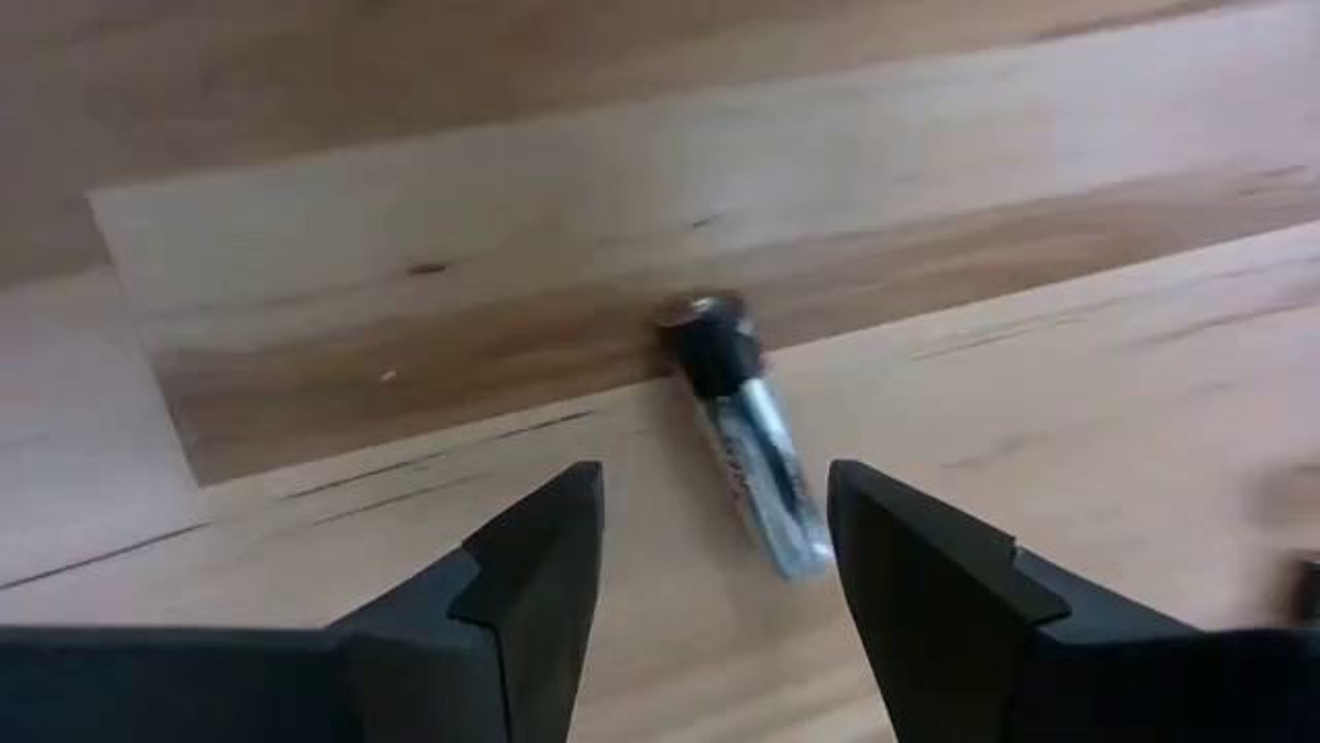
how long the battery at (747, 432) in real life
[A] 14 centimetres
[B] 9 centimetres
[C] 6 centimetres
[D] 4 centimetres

[C]

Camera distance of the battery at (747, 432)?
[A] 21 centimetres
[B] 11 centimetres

[B]

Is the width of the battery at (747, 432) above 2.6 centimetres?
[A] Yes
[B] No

[B]

